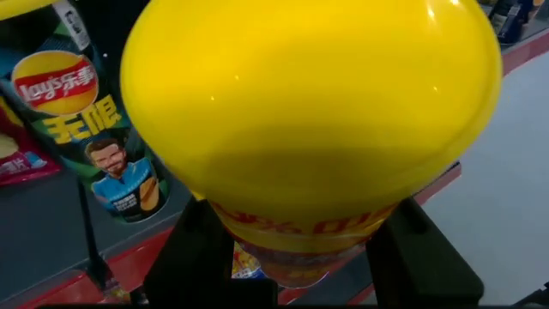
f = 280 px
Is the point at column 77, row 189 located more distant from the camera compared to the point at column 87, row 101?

yep

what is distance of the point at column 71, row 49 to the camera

roughly 17.1 centimetres

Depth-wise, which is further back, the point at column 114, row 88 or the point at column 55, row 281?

the point at column 55, row 281

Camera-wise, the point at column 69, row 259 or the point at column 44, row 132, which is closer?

the point at column 44, row 132

